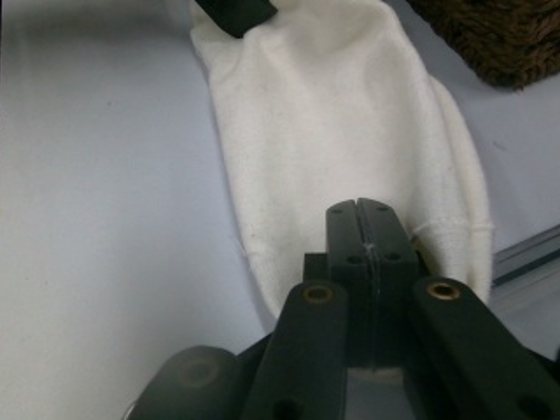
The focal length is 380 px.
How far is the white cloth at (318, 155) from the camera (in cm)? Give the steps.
Physical size: about 6.7 cm
Edge pixels: (230, 177), (463, 120)
Size in pixels = sqrt((463 - 230)^2 + (177 - 120)^2) = 240 px
Distance from the camera = focal length * physical size / size in pixels = 380 * 6.7 / 240 = 10.6 cm
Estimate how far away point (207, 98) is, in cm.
15.6
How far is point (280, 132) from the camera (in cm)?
12.3
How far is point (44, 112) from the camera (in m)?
0.162
